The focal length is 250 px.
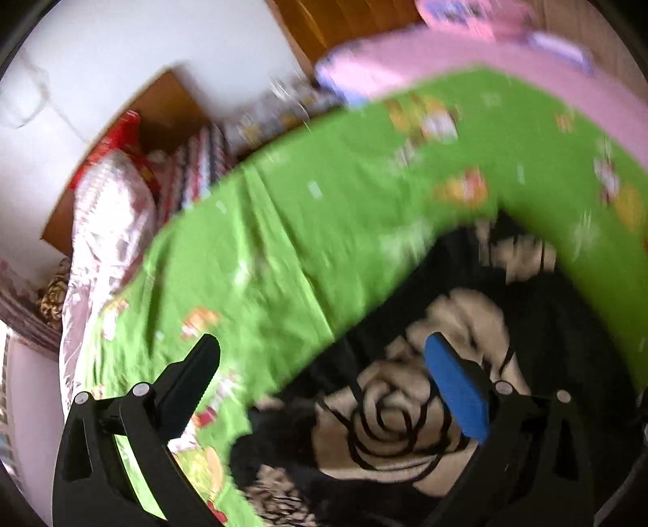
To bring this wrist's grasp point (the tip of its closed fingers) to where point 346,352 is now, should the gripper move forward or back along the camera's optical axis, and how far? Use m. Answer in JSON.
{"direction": "forward", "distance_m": 0.026}

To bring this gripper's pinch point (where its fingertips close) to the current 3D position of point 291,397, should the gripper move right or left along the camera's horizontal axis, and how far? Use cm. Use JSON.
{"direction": "left", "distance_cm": 2.2}

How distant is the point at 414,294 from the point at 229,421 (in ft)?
0.60

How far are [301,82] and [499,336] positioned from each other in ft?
4.38

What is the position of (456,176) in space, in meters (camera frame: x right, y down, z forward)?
(0.134, -0.088, 0.214)

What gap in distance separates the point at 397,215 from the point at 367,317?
10.3 centimetres

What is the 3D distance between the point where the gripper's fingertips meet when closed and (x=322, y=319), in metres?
0.06

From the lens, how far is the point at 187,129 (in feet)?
3.45

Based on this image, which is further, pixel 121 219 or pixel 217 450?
pixel 121 219

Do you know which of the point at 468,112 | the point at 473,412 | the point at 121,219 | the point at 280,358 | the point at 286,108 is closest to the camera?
the point at 473,412

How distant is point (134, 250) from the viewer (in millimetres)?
623

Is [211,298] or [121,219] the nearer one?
[211,298]

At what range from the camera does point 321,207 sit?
253 millimetres

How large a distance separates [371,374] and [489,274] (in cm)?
10.3

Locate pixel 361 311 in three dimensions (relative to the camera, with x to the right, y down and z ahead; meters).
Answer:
(0.029, 0.036, 0.185)

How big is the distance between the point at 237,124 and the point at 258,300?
1.12 meters

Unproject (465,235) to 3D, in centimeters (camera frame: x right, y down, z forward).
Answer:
(10.0, -2.0, 15.3)

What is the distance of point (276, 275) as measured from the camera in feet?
0.75

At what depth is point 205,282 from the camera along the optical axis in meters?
0.26

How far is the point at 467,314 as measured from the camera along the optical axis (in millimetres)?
136

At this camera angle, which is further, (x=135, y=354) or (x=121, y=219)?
(x=121, y=219)

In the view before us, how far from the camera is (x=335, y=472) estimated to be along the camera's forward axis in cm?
11.5

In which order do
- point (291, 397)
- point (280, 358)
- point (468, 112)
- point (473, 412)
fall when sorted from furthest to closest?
1. point (468, 112)
2. point (280, 358)
3. point (291, 397)
4. point (473, 412)

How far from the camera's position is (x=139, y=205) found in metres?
0.71

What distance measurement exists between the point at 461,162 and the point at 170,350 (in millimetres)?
378

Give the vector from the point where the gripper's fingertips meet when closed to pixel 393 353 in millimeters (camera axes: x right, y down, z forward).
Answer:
(45, 21, 15)

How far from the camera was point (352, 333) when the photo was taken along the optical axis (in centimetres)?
16.1
